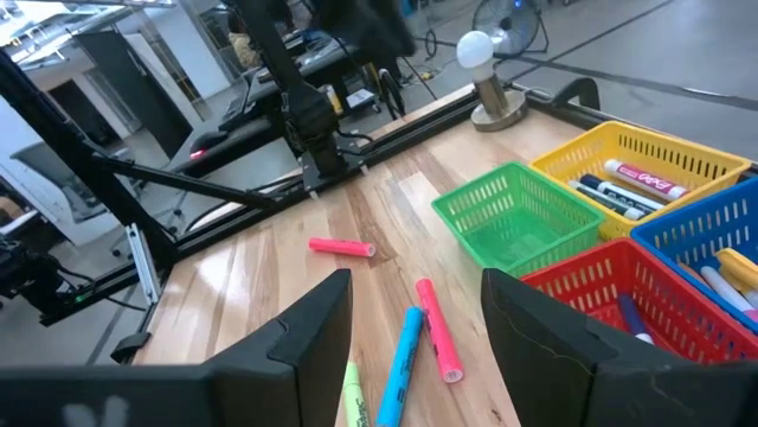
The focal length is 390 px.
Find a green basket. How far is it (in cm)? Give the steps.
Location: (519, 221)
Edge pixels: (466, 247), (570, 194)
Apparent size = √((570 − 466)² + (247 − 194)²) = 117 px
Actual size ≈ 12.9 cm
Depth = focal length × actual size / apparent size = 390 × 12.9 / 117 = 43.0 cm
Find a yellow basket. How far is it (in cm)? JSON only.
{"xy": [688, 164], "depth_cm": 35.8}
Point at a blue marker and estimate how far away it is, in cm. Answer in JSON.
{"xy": [391, 409], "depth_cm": 30.8}
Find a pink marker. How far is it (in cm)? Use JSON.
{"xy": [448, 362], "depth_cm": 32.1}
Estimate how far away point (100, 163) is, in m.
0.629
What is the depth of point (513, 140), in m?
0.603
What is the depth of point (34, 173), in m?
3.011
